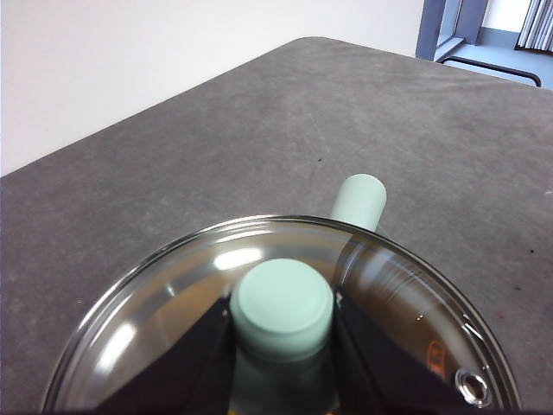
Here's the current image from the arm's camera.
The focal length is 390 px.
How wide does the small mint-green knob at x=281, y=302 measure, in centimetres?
2.7

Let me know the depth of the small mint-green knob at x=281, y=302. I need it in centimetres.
10.8

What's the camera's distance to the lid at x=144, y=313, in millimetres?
160

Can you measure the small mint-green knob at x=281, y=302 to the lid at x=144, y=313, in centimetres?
7.8

